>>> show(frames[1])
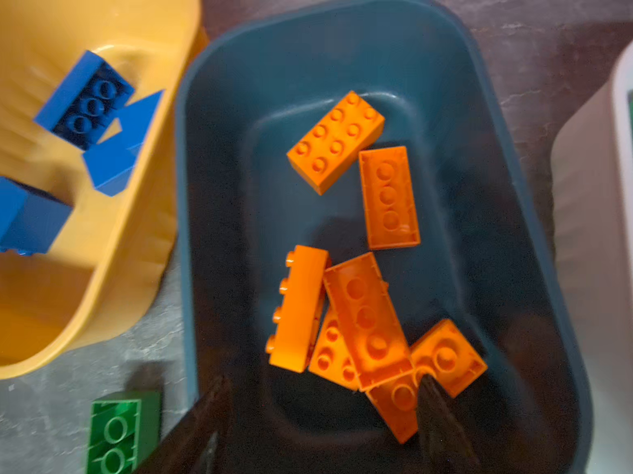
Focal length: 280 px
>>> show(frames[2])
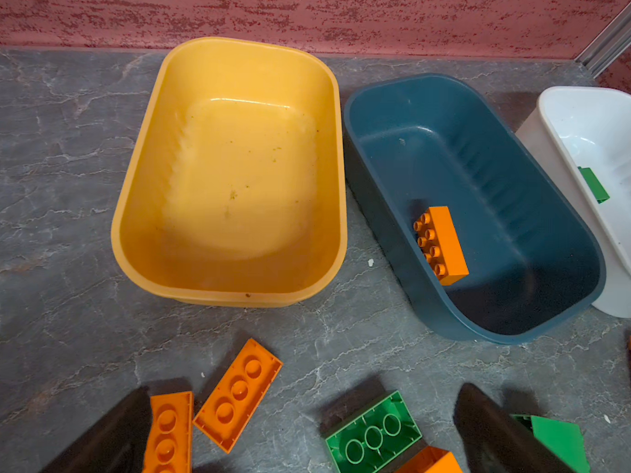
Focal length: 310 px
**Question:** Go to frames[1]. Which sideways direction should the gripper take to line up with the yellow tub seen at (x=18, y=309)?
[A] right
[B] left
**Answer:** B

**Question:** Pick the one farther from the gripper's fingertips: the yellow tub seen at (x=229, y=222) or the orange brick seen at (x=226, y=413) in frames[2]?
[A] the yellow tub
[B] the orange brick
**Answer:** A

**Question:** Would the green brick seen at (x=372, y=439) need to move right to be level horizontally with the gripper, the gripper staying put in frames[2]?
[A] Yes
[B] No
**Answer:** B

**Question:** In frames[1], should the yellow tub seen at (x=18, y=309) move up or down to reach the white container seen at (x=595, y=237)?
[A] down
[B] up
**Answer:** B

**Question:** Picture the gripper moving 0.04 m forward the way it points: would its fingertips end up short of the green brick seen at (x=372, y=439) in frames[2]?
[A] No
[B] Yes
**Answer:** B

